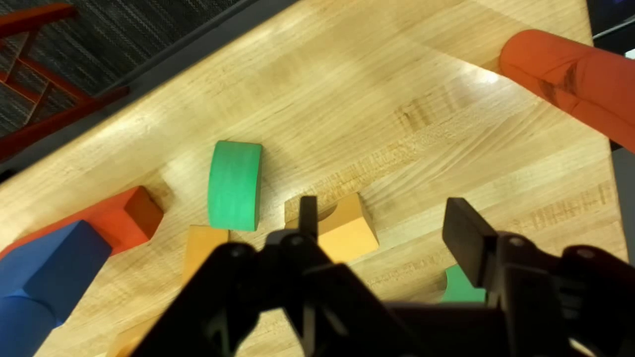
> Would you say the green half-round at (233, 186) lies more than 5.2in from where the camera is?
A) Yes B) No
A
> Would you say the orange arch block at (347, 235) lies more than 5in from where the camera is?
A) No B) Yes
B
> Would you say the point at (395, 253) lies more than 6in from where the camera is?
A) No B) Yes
B
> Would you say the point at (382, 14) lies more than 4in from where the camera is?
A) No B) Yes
B
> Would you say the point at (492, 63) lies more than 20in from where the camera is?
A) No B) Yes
A
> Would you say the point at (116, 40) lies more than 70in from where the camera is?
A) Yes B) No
B
